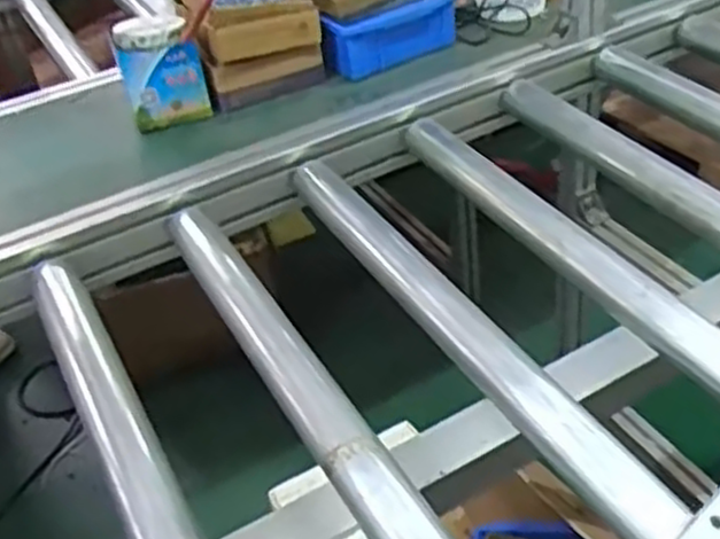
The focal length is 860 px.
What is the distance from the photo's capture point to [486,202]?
2.951 ft

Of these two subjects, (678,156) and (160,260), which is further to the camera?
(678,156)

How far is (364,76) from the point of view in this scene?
1108mm

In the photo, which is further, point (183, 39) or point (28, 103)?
point (28, 103)

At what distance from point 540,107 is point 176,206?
0.45 m

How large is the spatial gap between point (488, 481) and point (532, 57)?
21.87 inches

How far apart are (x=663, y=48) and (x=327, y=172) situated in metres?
0.56

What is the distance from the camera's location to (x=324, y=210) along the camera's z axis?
951 mm

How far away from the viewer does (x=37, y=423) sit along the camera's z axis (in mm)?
1874

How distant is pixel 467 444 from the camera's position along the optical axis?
89.2 cm

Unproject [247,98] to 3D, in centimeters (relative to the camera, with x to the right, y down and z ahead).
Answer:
(-13.9, -21.2, 107.4)

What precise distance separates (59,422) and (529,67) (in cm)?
122.4

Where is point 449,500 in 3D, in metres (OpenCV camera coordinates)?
(0.094, 0.243, 0.907)

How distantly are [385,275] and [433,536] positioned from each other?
28.5 cm

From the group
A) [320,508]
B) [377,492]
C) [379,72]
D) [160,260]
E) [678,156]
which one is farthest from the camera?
[678,156]

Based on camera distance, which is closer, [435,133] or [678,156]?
[435,133]

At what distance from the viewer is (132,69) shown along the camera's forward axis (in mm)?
991

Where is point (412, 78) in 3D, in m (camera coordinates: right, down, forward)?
(0.070, -0.255, 1.145)

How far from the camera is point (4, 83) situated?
179.9 cm

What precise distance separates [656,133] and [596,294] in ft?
5.20

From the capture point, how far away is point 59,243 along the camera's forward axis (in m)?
0.92

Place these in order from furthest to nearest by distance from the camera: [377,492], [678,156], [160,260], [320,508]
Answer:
1. [678,156]
2. [160,260]
3. [320,508]
4. [377,492]

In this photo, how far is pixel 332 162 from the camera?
1.01 metres
